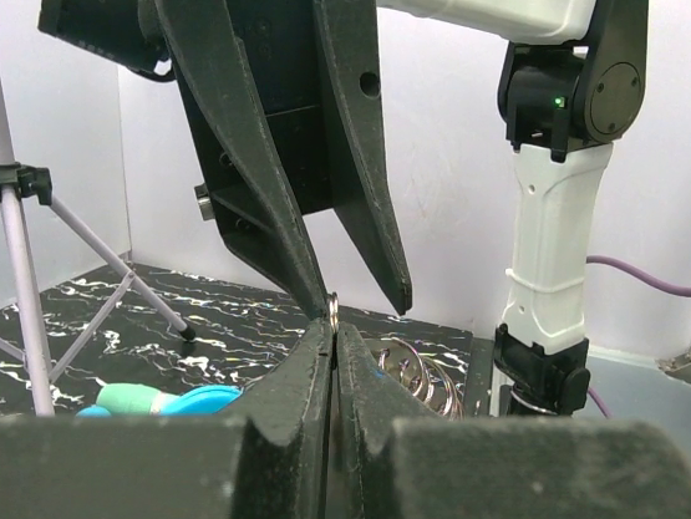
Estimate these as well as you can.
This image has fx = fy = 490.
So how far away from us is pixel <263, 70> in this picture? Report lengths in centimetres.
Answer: 18.8 centimetres
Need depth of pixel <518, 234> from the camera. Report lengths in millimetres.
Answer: 450 millimetres
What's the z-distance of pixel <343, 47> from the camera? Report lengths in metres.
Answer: 0.174 metres
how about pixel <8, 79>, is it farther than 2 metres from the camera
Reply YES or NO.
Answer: NO
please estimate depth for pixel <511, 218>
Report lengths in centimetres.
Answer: 74.8 centimetres
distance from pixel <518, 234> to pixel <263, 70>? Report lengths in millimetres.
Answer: 328 millimetres
